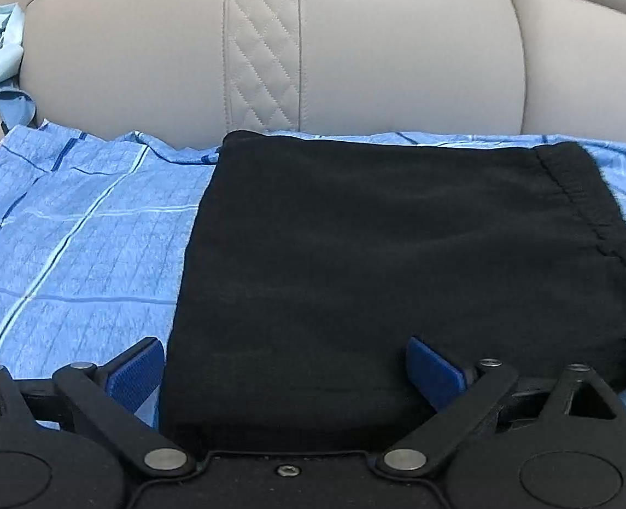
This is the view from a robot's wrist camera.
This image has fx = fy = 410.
how much deeper in the frame is the point at x=612, y=156 than the blue checked sheet at x=33, y=248
Options: 18 centimetres | 9 centimetres
Answer: 18 centimetres
Looking at this photo, what's the depth of the grey padded sofa backrest at x=345, y=45?
Options: 16 centimetres | 25 centimetres | 40 centimetres
Answer: 40 centimetres
Which sits further from the lens, the point at x=168, y=220 or the point at x=93, y=322?
Options: the point at x=168, y=220 | the point at x=93, y=322
Answer: the point at x=168, y=220
how far away is the point at x=429, y=311 from the camera in this shot
Options: 32 centimetres | 17 centimetres
Answer: 17 centimetres
From the grey padded sofa backrest at x=345, y=45, how far is the blue checked sheet at x=33, y=248?
Options: 8 centimetres | 4 centimetres | 17 centimetres | 36 centimetres
Answer: 36 centimetres
Determine whether the point at x=514, y=118 or the point at x=262, y=355 is closer to the camera.
Options: the point at x=262, y=355 | the point at x=514, y=118
Answer: the point at x=262, y=355
